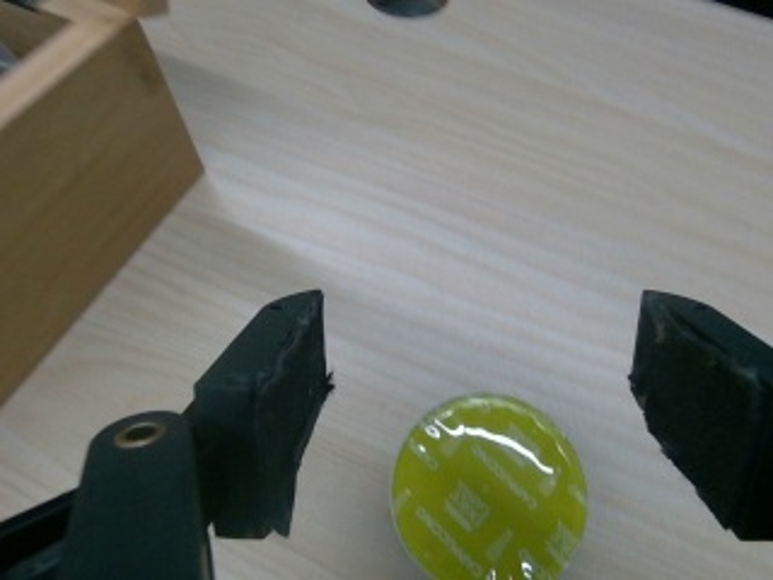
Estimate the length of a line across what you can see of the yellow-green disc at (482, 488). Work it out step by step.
True size ≈ 5.2 cm
Endpoints: (392, 488), (585, 488)
Size in the image = 585 - 392 = 193 px
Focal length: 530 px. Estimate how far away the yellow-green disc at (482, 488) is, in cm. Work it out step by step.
Distance = focal length · true size / size in the image = 530 · 5.2 / 193 = 14.3 cm
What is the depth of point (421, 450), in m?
0.143
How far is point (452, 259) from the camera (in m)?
0.217
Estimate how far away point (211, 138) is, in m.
0.238
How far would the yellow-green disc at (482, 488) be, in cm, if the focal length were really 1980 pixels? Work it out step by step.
Distance = focal length · true size / size in the image = 1980 · 5.2 / 193 = 53.3 cm
